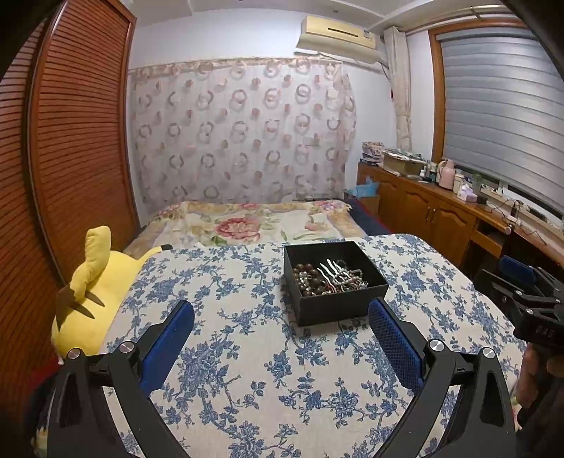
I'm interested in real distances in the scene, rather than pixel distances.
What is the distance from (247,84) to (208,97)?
0.387m

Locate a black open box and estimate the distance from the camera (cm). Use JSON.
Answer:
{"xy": [338, 307], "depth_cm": 26.9}

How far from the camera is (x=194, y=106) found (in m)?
1.656

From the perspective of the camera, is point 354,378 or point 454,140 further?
point 454,140

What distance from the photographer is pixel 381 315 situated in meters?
0.094

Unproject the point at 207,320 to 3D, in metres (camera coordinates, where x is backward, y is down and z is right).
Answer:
(-0.281, 0.115, -0.106)

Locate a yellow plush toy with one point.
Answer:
(95, 282)

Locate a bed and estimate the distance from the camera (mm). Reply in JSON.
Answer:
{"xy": [261, 222], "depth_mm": 1277}

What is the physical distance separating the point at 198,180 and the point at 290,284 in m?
2.003

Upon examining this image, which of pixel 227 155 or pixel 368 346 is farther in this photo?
pixel 227 155

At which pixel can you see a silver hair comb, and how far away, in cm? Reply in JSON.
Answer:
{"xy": [327, 271], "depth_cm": 37.1}

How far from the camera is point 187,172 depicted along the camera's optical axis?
76.21 inches

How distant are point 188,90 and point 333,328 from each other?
7.331 feet

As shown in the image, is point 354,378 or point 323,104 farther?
point 323,104

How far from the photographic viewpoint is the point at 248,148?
6.479ft

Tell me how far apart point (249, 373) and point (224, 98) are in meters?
2.164

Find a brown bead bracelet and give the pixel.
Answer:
(307, 278)

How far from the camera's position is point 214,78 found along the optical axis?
1570 mm

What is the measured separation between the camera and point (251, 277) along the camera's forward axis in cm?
37.4

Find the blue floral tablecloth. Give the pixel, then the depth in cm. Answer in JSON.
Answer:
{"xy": [247, 370], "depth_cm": 21.5}

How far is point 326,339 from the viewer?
0.849 feet

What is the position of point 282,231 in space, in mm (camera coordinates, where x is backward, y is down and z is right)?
(-1182, -44, 6)

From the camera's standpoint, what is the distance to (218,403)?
17.3 cm
